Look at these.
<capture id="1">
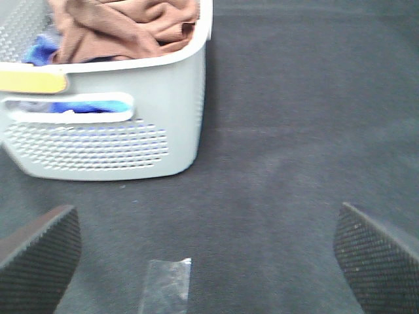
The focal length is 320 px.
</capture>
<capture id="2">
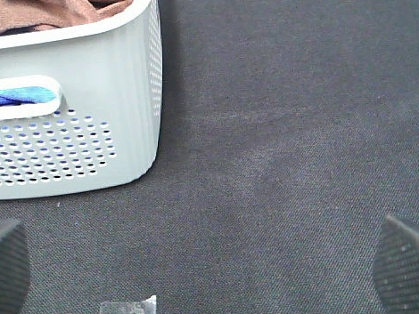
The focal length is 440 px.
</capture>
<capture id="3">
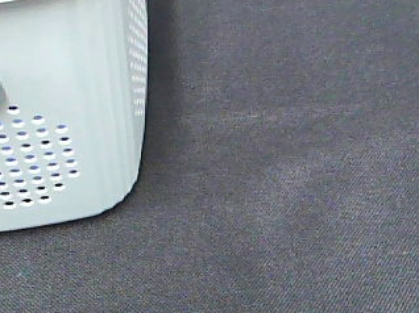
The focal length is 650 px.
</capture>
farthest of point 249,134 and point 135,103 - point 249,134
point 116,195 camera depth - 16.5 in
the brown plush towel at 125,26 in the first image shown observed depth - 17.6 in
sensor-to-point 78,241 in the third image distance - 16.4 in
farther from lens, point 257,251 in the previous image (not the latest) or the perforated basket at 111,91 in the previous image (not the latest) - point 257,251 in the previous image (not the latest)
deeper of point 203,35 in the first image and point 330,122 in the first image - point 330,122 in the first image
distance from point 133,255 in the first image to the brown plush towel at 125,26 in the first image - 11.8 in
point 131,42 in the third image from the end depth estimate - 18.4 in
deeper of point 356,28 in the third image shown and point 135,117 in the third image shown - point 356,28 in the third image shown
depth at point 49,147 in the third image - 14.0 in
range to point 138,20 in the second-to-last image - 11.4 in
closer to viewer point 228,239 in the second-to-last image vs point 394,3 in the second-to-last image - point 228,239 in the second-to-last image
